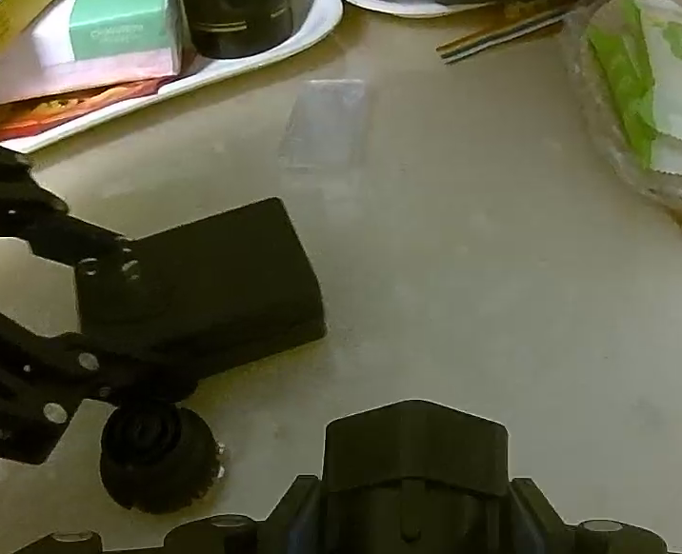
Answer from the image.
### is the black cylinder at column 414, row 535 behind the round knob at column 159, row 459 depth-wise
No.

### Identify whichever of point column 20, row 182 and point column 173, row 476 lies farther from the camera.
The farther one is point column 20, row 182.

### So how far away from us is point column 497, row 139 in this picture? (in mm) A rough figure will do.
Roughly 335 millimeters from the viewpoint.

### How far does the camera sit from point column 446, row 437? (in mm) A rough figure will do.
It's roughly 118 millimeters from the lens.

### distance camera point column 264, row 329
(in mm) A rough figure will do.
About 245 millimeters from the camera.

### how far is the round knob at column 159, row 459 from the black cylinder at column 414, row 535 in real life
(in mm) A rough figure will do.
I'd say 126 millimeters.

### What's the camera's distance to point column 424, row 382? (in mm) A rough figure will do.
It's roughly 248 millimeters from the lens.

